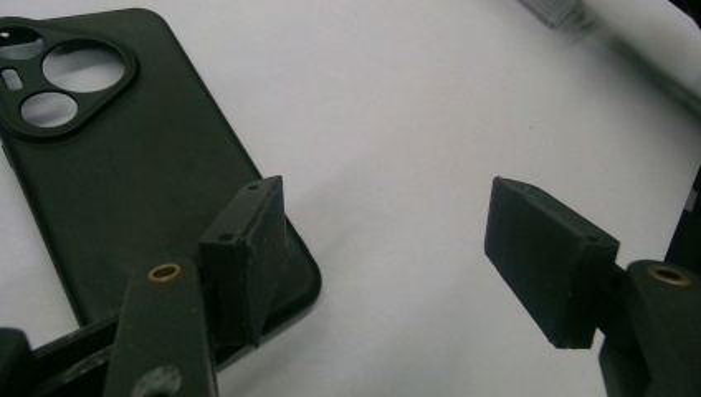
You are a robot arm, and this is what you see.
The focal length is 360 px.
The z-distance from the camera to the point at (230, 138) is 0.158 meters.
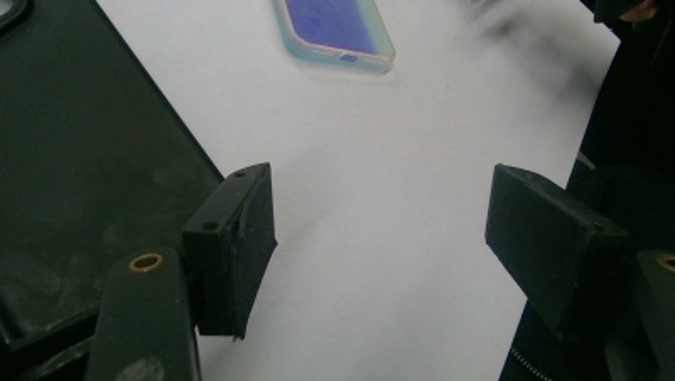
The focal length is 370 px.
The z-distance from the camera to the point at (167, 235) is 0.130 meters.
